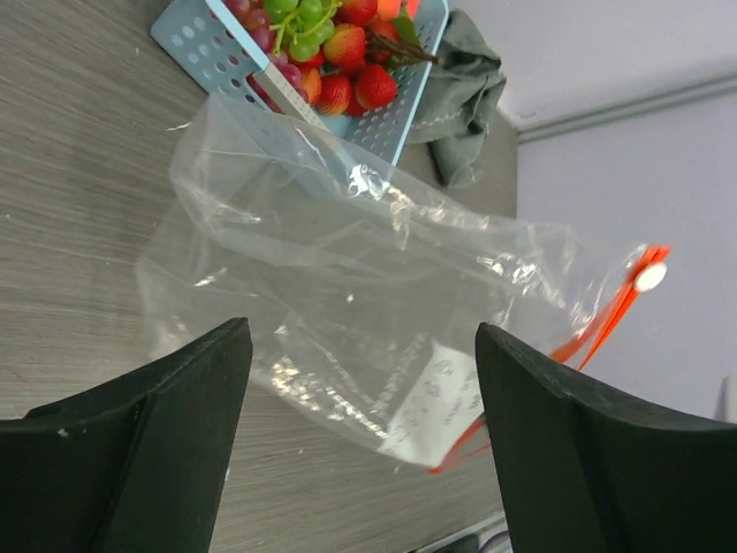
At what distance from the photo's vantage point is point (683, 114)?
780 mm

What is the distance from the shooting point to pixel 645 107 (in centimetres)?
80.9

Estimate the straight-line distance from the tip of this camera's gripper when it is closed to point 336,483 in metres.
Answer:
0.348

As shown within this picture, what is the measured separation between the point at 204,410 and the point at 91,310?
0.731ft

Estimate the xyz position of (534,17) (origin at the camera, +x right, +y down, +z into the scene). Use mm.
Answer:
(246, -386, 661)

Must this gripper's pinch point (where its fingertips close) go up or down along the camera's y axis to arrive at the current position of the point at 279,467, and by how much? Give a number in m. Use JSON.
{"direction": "down", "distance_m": 0.147}

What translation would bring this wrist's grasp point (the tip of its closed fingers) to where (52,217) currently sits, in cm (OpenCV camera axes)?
(-18.9, -5.4, 11.9)

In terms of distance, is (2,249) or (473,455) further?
(473,455)

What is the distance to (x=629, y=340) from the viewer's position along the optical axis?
2.493 feet

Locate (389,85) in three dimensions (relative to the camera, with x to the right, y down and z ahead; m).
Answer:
(0.020, -0.186, 0.434)

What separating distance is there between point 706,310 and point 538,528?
78.3 centimetres

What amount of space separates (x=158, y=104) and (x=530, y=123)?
2.618 feet

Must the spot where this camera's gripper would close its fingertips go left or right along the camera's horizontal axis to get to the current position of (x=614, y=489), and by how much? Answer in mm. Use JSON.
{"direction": "right", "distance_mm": 39}

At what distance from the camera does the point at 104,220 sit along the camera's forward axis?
0.292 metres

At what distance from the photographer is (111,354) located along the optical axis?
0.950 ft

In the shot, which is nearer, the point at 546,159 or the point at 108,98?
the point at 108,98

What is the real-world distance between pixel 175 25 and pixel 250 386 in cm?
27.2

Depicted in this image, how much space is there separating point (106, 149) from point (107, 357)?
0.449 feet

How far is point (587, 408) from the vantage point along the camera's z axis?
77mm

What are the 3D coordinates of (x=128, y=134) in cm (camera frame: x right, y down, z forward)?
(-16.5, -9.9, 30.7)

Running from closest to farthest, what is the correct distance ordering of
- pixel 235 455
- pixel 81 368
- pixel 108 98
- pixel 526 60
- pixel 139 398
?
pixel 139 398
pixel 81 368
pixel 108 98
pixel 235 455
pixel 526 60

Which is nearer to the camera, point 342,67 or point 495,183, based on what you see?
point 342,67

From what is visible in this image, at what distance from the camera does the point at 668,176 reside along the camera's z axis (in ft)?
2.540

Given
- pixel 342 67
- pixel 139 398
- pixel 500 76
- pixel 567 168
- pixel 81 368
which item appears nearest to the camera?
pixel 139 398

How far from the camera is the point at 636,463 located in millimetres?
61

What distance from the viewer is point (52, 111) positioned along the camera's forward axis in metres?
0.273

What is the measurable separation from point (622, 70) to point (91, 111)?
0.805 m
